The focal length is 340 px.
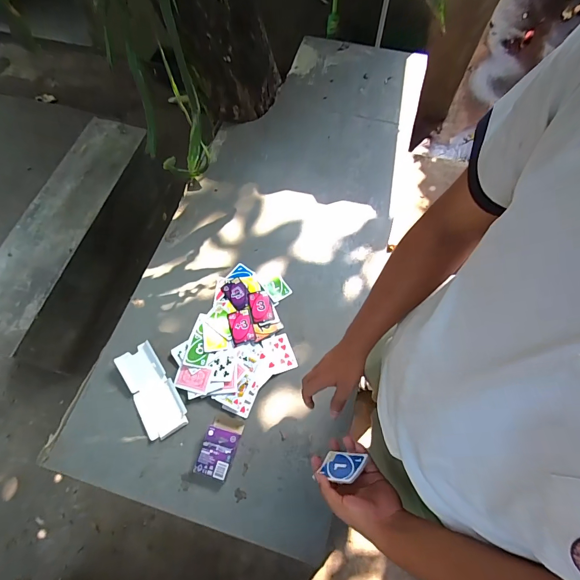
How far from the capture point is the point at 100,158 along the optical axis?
1444 millimetres

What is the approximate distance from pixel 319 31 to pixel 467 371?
2.173m

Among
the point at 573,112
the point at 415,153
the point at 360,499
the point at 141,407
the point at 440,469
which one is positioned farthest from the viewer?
the point at 415,153

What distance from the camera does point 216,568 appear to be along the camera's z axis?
1.156 metres

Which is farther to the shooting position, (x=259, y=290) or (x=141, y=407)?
(x=259, y=290)

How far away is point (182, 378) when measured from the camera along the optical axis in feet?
2.550

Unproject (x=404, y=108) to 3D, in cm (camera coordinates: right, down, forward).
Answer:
(54.1, -85.8, 162.0)

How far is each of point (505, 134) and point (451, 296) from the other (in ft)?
0.483

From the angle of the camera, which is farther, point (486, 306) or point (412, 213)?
point (412, 213)

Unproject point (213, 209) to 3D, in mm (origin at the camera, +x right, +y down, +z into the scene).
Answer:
(-225, -237, 1005)

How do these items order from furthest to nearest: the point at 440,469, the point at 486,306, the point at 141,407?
the point at 141,407, the point at 440,469, the point at 486,306

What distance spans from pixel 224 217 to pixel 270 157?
0.259 m

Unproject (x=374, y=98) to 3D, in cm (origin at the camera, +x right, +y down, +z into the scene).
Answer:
(29.6, -66.9, 119.8)

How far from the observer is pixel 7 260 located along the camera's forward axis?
125.0cm

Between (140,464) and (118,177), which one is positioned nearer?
(140,464)

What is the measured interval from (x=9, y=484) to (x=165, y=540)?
63.2cm

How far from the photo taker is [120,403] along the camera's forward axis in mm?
773

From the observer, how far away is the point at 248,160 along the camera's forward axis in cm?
107.1

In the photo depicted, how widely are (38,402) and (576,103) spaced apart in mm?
1781

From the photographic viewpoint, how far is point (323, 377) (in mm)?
574

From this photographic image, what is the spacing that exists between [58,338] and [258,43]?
3.963ft

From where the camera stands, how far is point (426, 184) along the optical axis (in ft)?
6.277

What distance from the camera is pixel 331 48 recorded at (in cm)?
129.1
